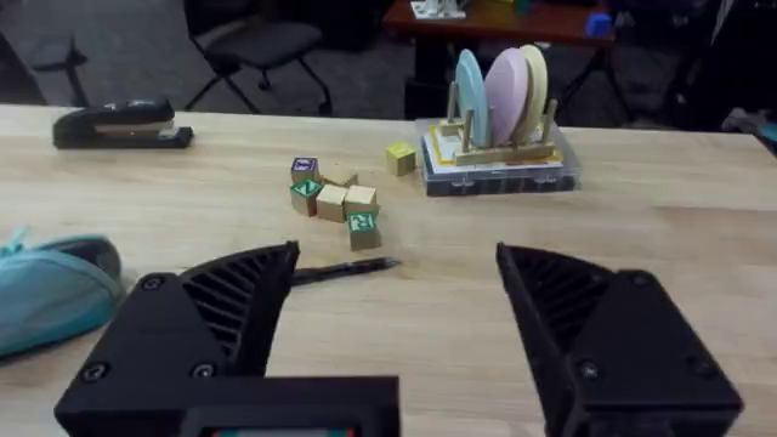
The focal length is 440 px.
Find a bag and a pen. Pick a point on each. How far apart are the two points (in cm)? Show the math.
Bag: pixel (49, 293), depth: about 37.0 cm
Pen: pixel (346, 271), depth: about 45.8 cm
Gap across the image: about 23.9 cm
Depth gap = 45.8 - 37.0 = 8.8 cm
Total distance = sqrt(gap across the image^2 + depth gap^2) = sqrt(23.9^2 + 8.8^2) = 25.5 cm
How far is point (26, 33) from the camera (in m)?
3.055
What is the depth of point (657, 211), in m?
0.537
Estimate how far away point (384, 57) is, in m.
2.940
